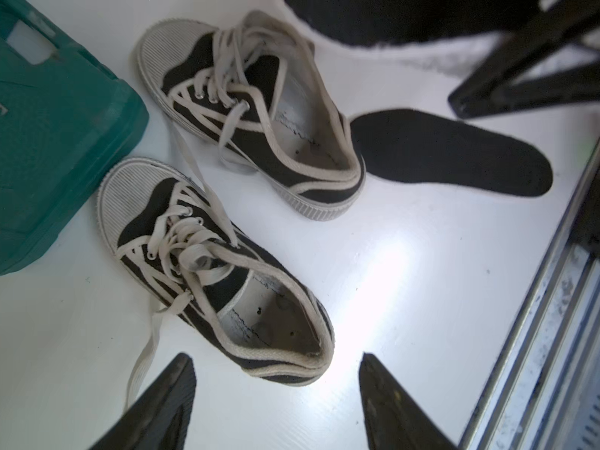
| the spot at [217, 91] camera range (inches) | 8 |
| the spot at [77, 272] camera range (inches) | 9 |
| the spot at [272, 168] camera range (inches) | 8 |
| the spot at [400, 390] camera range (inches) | 3 |
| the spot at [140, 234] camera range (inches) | 8 |
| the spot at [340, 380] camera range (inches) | 10 |
